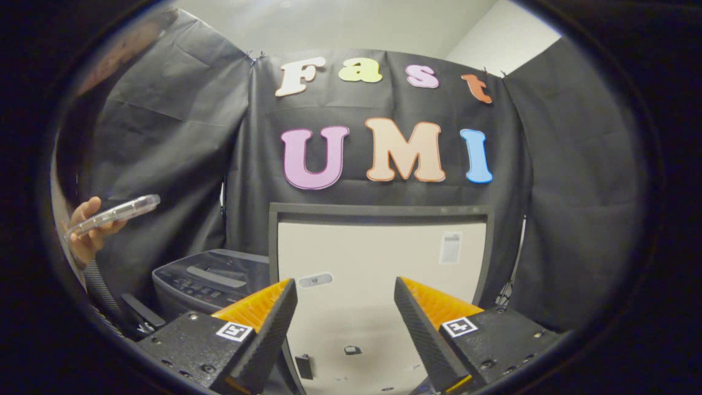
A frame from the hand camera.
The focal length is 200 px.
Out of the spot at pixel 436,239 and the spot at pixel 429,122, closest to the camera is the spot at pixel 436,239.
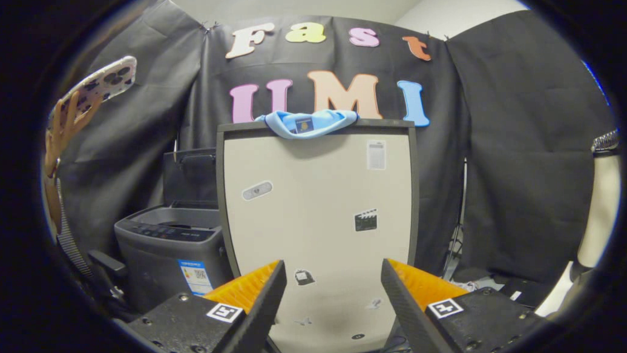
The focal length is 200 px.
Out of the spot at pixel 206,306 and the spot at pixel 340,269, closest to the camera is the spot at pixel 206,306.
